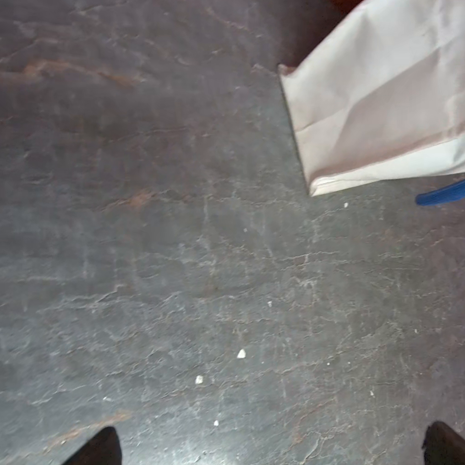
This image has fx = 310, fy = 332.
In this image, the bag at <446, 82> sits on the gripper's right.
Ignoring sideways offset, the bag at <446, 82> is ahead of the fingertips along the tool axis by 9 inches.
